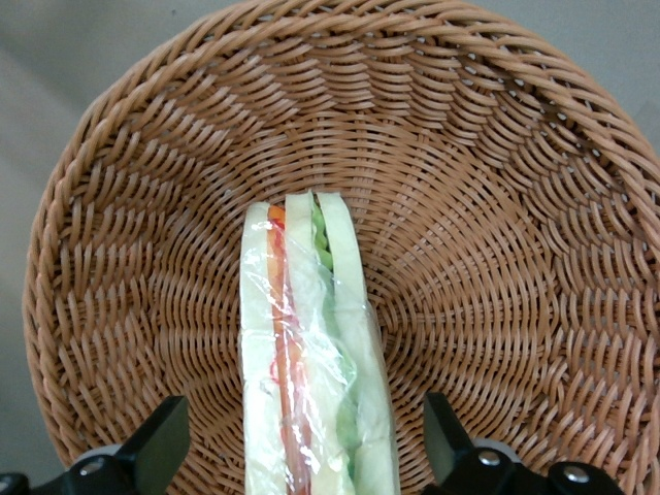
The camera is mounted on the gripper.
Where does the sandwich at <309, 352> sit relative to the end effector, in its frame, along all three axes? A rough figure will do.
right 0 cm / up 2 cm / back 2 cm
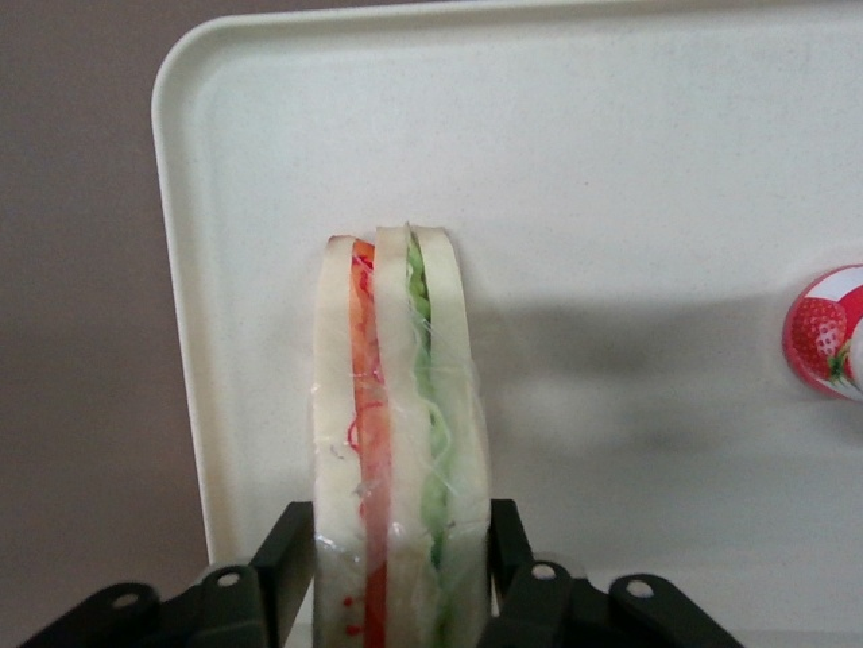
Where does the cream tray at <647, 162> sit relative to the end effector, in its frame, along all three axes? A rough figure will do.
right 9 cm / up 11 cm / forward 4 cm
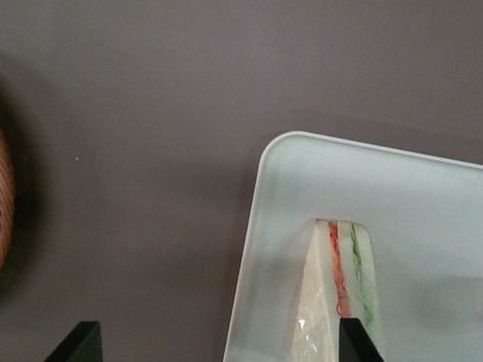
Where does the sandwich at <328, 307> sit relative to the end effector, in its frame, along all three axes? A rough figure will do.
right 8 cm / down 7 cm / forward 14 cm
